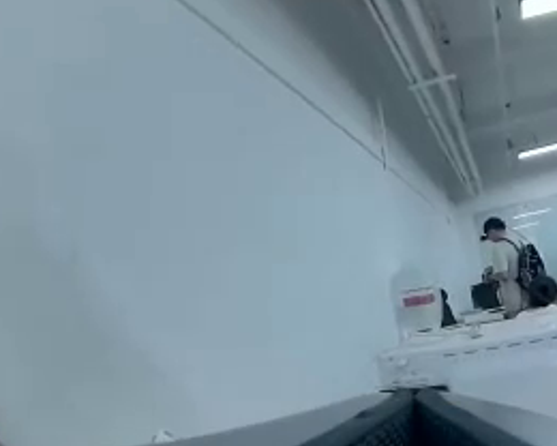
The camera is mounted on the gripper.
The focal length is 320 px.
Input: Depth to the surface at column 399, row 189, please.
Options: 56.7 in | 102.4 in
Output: 102.4 in
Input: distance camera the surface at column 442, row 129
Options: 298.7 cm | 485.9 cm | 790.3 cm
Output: 298.7 cm
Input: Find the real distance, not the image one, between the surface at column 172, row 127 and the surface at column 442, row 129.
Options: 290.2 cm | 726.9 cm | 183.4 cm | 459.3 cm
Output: 290.2 cm
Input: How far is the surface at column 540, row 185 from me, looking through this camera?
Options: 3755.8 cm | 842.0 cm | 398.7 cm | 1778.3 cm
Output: 398.7 cm
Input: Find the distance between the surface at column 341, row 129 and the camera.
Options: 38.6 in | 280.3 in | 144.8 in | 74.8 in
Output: 74.8 in
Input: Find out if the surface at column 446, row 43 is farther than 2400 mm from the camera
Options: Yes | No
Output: Yes
